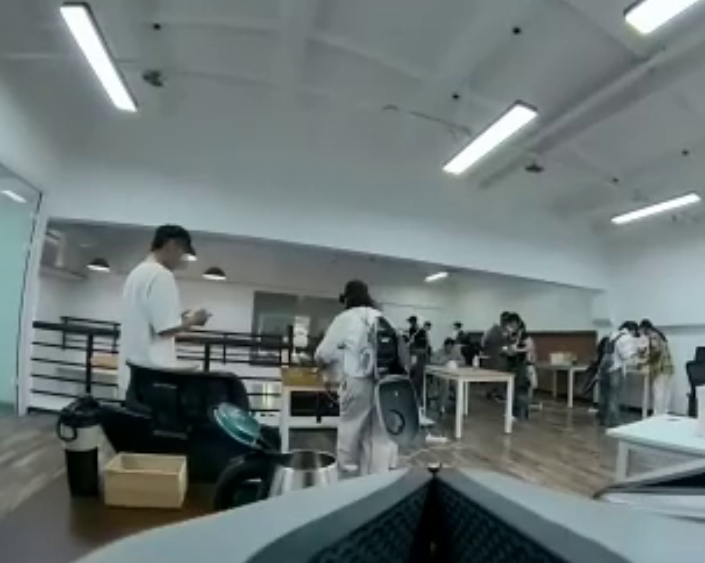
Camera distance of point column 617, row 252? Around 16.2 feet.
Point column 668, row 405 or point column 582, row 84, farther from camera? I'd go with point column 668, row 405.
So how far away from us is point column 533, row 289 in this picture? Its depth is about 18.4 feet.
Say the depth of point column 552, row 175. 13.5 feet.
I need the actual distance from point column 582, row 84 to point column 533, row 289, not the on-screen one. Best guess: 12.4 feet.
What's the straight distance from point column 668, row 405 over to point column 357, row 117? About 19.6 feet, straight-line.
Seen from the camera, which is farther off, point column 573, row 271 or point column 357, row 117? Point column 573, row 271 sits farther back.
